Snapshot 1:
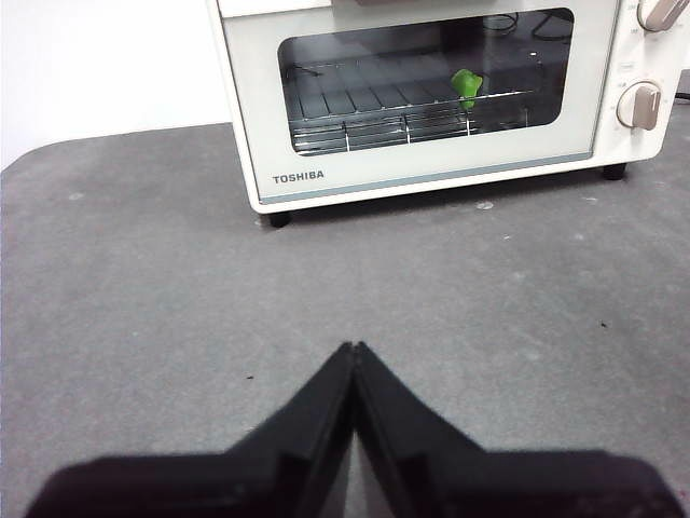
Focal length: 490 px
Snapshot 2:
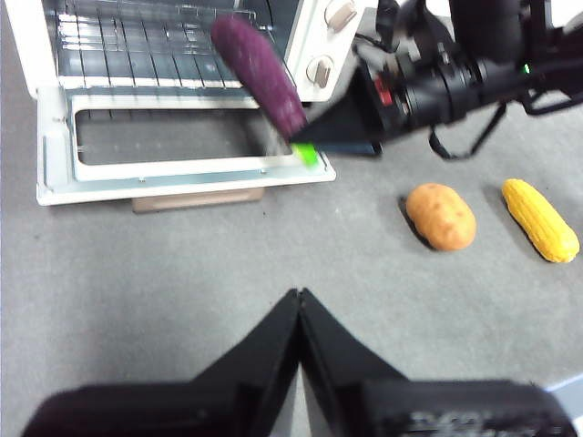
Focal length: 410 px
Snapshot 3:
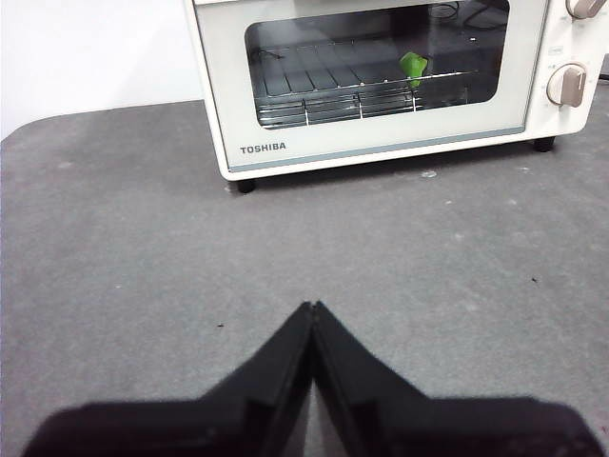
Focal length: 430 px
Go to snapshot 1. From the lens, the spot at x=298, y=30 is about 340 millimetres away.
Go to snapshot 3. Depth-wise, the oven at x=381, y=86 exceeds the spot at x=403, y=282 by 85 millimetres.
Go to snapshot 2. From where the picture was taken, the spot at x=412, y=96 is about 321 millimetres away.
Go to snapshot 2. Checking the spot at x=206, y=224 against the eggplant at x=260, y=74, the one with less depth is the eggplant at x=260, y=74.
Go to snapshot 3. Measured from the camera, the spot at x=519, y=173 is 428 millimetres away.
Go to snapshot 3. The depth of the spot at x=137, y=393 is 254 millimetres.
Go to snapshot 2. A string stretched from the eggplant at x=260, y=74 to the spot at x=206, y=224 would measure 164 millimetres.
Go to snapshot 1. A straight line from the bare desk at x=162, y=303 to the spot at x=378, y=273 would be 163 millimetres long.
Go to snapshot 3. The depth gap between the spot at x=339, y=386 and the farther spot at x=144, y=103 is 642 millimetres.
